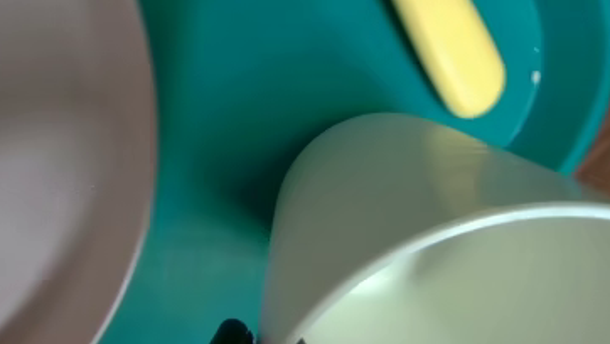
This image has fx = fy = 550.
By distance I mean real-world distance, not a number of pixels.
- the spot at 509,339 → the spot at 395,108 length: 6.9 centimeters
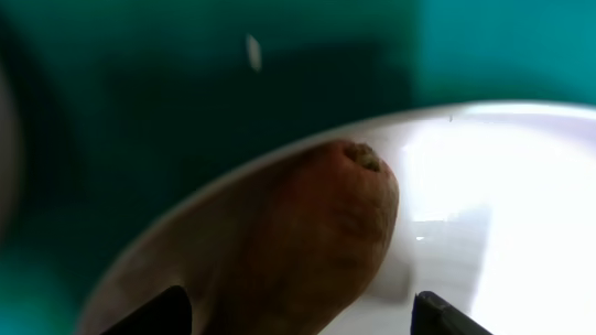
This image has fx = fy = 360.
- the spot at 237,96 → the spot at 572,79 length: 7.4 centimeters
